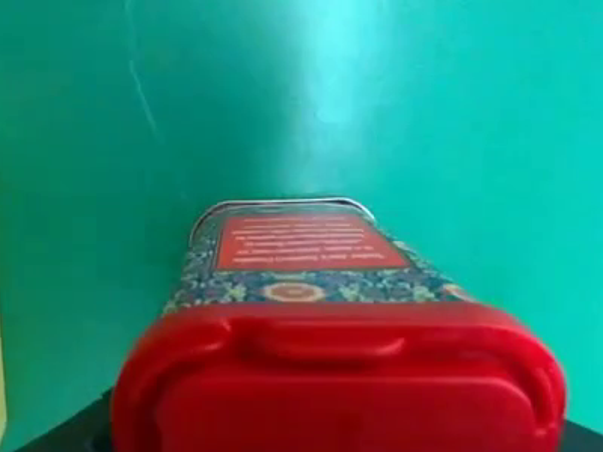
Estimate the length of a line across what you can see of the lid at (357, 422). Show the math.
True size ≈ 4.9 cm
Edges: (112, 422), (561, 422)
Size in pixels = 561 − 112 = 449 px
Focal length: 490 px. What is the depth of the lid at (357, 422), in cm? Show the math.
Distance = focal length × true size / size in pixels = 490 × 4.9 / 449 = 5.3 cm
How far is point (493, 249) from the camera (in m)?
0.13
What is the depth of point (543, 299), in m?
0.14
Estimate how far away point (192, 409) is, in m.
0.05
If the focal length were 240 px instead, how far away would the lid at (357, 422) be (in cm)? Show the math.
Distance = focal length × true size / size in pixels = 240 × 4.9 / 449 = 2.6 cm
